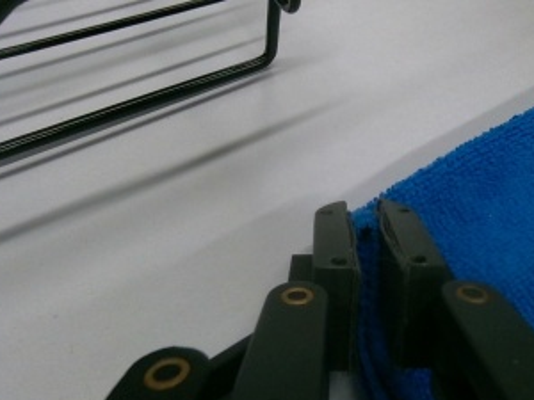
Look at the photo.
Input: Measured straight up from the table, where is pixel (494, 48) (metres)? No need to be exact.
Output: roughly 0.00 m
